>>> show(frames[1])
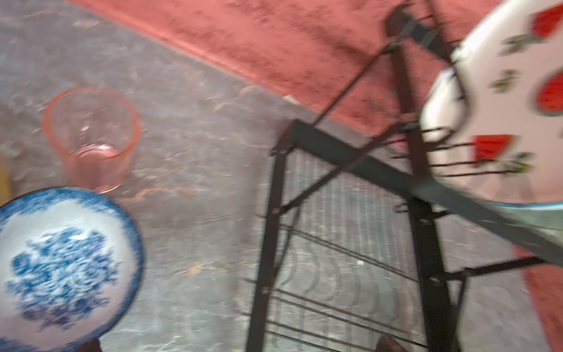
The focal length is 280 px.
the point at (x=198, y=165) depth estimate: 15.4 inches
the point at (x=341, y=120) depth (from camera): 25.0 inches
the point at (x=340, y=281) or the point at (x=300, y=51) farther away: the point at (x=300, y=51)
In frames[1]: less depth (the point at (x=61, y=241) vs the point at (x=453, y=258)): the point at (x=61, y=241)
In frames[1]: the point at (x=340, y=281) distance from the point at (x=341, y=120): 13.5 inches
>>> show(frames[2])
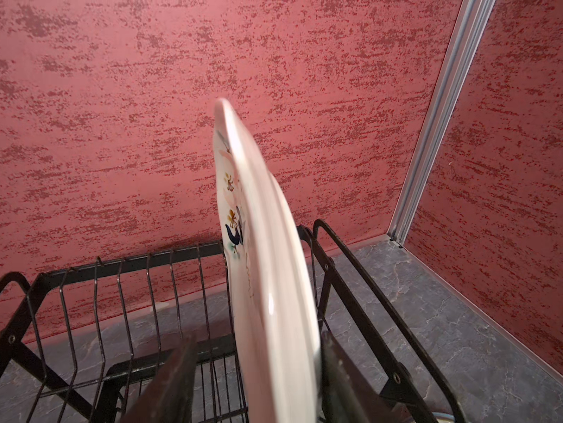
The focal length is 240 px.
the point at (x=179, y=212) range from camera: 15.5 inches
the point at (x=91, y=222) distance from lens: 13.4 inches
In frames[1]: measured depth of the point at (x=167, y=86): 17.0 inches
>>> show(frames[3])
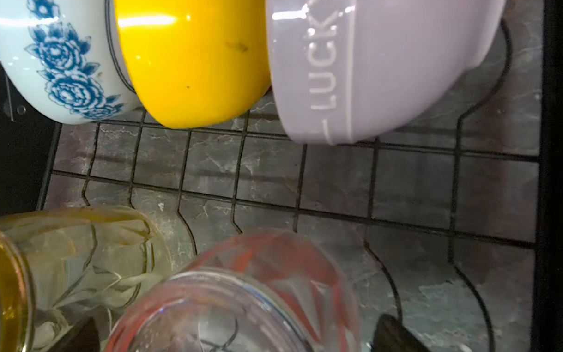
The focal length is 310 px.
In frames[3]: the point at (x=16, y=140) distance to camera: 6.7 inches
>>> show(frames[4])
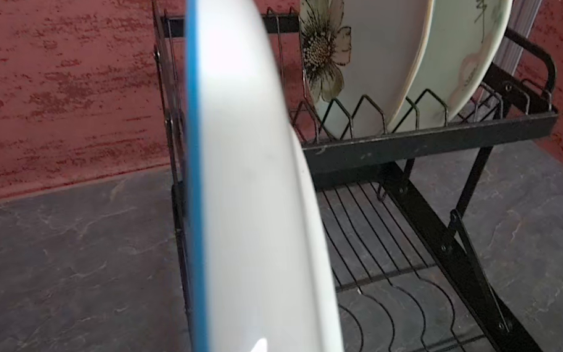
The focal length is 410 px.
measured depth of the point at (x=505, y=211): 22.6 inches
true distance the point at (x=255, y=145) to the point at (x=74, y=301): 17.8 inches
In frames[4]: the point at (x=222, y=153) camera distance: 2.6 inches
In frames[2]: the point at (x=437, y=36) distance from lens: 17.9 inches
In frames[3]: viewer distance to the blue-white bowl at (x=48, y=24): 4.4 inches
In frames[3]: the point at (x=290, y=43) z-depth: 3.7 inches
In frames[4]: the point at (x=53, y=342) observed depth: 16.4 inches
